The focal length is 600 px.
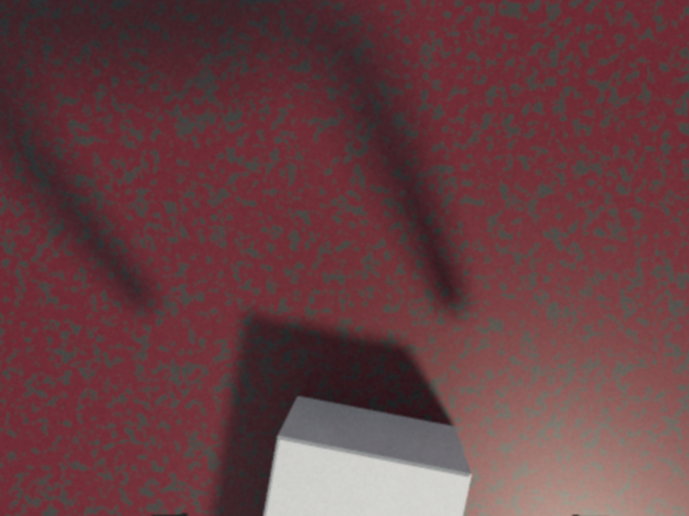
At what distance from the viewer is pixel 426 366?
198 millimetres

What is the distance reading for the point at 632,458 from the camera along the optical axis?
196 millimetres

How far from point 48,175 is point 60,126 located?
1.7cm

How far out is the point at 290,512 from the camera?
0.163 metres

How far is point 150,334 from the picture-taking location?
8.03 inches

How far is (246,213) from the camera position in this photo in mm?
200

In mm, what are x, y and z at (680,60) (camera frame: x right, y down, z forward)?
(105, -62, 188)

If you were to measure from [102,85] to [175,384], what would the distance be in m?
0.101

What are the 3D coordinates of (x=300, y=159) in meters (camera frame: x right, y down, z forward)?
(-0.014, -0.032, 0.198)

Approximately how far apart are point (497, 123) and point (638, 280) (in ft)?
0.224

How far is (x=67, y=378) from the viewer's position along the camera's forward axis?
0.207 meters

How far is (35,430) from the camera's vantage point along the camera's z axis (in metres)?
0.208

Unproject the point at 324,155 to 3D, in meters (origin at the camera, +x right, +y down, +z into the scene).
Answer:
(-0.007, -0.033, 0.197)

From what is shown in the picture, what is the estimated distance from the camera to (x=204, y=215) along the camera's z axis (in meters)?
0.201

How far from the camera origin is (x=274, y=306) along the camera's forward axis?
0.201m
